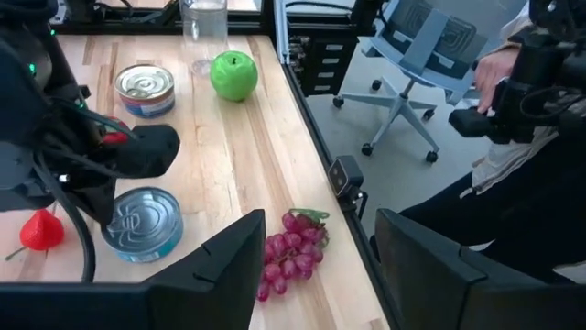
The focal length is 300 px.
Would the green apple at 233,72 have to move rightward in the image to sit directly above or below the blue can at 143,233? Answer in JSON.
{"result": "no"}

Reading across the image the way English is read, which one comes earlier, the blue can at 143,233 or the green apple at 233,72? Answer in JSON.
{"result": "the blue can"}

